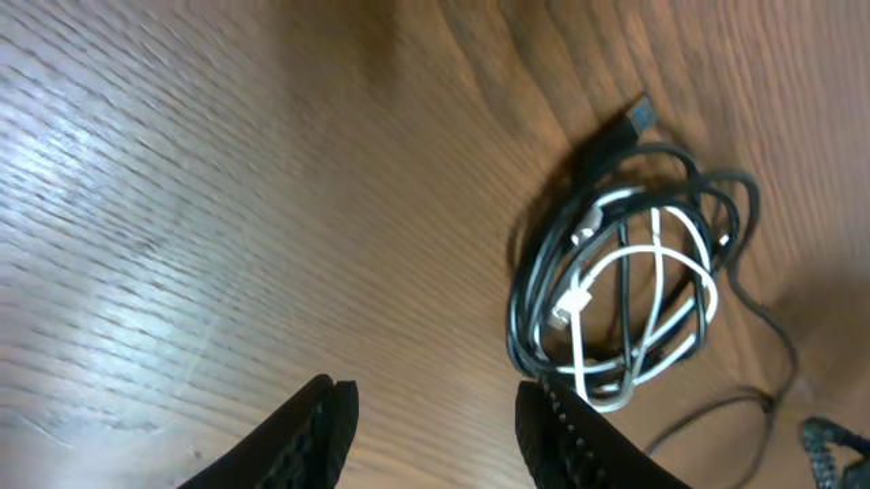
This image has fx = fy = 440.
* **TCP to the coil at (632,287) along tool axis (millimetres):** 145
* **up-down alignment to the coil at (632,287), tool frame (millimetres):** down 60
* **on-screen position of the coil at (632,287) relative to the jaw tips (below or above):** above
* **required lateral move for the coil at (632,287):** right
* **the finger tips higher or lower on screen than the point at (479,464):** higher
